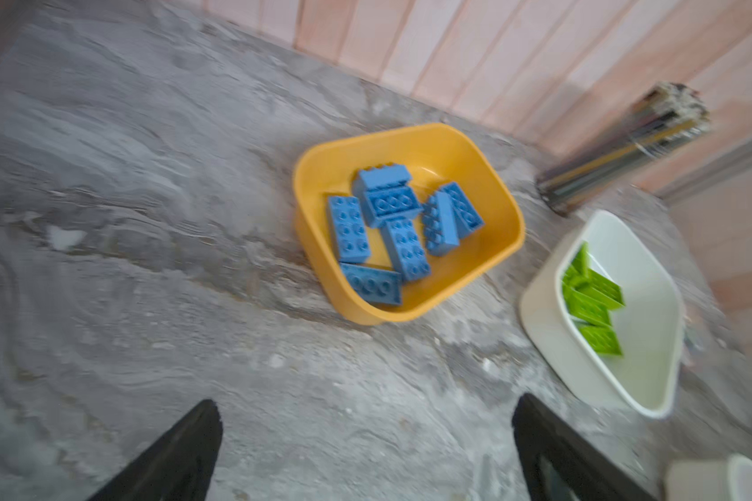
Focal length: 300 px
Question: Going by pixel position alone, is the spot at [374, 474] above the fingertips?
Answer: no

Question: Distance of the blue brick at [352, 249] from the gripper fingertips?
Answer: 19.4cm

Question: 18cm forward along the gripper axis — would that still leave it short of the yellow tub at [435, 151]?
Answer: yes

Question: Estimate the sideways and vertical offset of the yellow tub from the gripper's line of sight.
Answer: 9.4cm to the right, then 1.4cm up

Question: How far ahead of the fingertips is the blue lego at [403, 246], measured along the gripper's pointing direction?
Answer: 21.6cm

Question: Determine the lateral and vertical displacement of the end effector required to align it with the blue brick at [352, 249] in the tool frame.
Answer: 0.9cm to the left, then 4.5cm down

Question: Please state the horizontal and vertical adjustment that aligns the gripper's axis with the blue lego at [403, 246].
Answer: 4.3cm to the right, then 5.6cm down

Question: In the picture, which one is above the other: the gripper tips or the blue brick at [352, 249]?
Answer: the blue brick at [352, 249]

